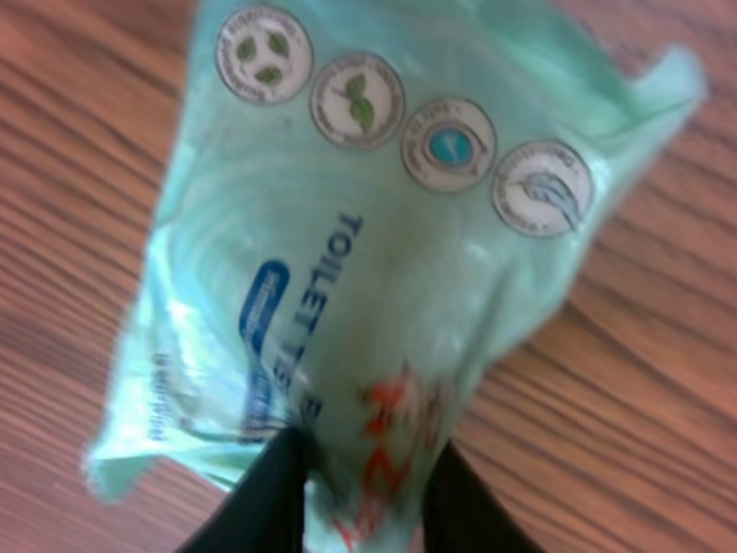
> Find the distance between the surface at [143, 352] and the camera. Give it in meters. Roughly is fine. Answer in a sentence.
The range from the camera to the surface at [143, 352] is 0.11 meters.
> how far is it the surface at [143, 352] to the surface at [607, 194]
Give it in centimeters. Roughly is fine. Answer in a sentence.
From the surface at [143, 352] to the surface at [607, 194] it is 10 centimeters.
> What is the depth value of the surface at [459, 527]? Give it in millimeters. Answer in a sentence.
From the viewpoint of this photo, the surface at [459, 527] is 61 millimeters away.
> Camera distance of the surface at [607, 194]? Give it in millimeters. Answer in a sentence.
The camera sees the surface at [607, 194] at a depth of 99 millimeters.
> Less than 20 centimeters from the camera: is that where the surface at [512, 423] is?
yes
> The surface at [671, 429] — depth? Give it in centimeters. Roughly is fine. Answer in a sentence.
The distance between the lens and the surface at [671, 429] is 12 centimeters.
